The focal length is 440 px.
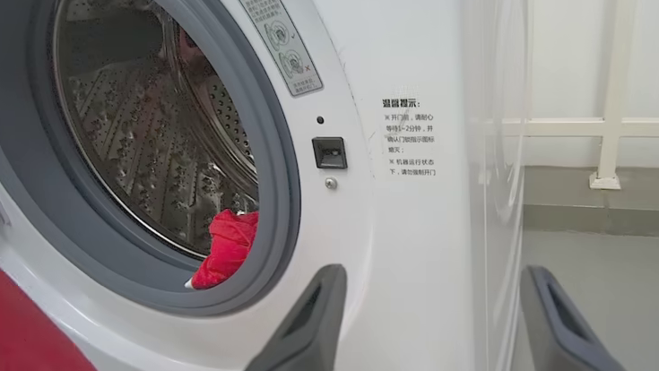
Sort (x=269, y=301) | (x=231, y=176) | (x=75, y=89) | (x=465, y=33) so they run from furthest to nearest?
(x=231, y=176), (x=75, y=89), (x=269, y=301), (x=465, y=33)

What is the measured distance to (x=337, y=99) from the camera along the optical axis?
28.6cm

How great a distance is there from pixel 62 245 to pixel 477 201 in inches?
16.58

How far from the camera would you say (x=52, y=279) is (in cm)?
52.3

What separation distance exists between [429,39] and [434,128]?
0.150 feet

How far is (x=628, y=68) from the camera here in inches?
41.03

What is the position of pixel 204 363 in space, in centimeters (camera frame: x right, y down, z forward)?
(-13.0, 18.6, 47.0)

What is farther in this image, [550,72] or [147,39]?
[550,72]

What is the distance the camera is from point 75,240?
19.10 inches

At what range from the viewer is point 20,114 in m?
0.479

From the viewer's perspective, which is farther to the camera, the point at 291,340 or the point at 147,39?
the point at 147,39

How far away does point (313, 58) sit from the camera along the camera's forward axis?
28.3 cm

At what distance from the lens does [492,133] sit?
0.309 meters

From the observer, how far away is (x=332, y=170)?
0.309 metres

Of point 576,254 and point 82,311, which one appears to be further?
point 576,254

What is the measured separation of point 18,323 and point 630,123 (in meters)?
1.216

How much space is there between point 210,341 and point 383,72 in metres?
0.335

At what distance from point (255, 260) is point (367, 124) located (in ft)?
0.553

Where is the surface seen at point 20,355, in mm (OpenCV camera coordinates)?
(-156, 87, 242)

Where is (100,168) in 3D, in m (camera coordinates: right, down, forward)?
(-0.259, -0.017, 0.567)

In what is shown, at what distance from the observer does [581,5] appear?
3.452 ft

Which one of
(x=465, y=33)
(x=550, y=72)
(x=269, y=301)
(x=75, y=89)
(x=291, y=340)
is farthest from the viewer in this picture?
(x=550, y=72)

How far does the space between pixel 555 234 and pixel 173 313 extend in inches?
35.74
